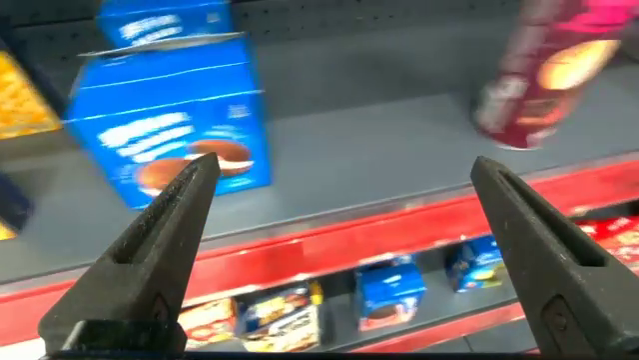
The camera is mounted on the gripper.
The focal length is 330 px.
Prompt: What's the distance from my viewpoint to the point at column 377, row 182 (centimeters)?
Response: 26.7 centimeters

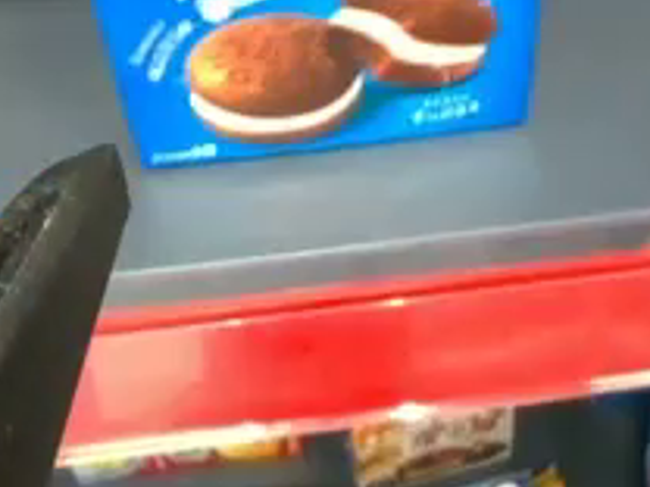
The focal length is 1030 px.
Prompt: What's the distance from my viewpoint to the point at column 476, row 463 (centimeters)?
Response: 62.7 centimeters

